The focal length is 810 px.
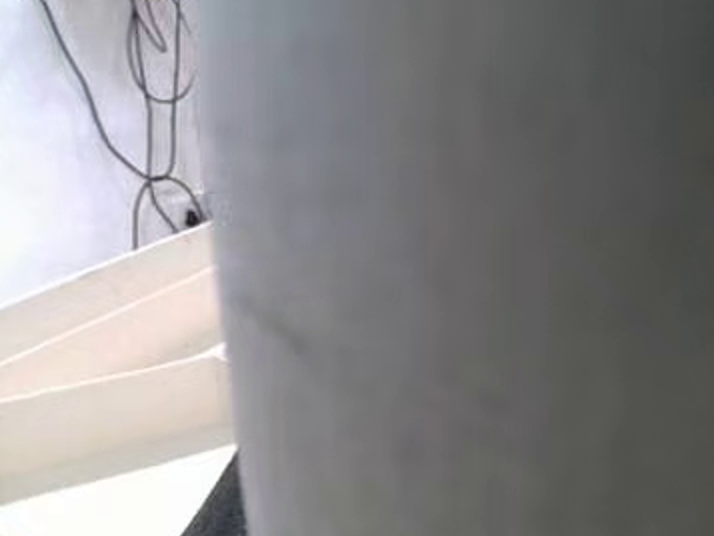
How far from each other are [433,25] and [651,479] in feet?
0.095

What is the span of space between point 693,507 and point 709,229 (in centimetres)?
1.8

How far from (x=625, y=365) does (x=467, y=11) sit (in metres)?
0.021

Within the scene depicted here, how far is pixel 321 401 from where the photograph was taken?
0.051 m

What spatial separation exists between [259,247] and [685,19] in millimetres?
27

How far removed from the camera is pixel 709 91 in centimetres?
4.0

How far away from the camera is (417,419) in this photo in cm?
4.8

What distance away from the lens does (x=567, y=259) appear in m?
0.044

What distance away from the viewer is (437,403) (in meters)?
0.048

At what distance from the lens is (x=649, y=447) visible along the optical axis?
4.6 cm

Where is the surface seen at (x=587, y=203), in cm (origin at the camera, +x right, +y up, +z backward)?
(1.2, 0.3, -4.3)

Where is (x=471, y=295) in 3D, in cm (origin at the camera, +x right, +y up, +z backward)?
(0.7, -0.2, -4.5)

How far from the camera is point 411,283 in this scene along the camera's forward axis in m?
0.046

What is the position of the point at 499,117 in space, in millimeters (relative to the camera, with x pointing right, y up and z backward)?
(7, 8, -42)

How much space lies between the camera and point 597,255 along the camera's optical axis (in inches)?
1.71

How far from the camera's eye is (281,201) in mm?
48
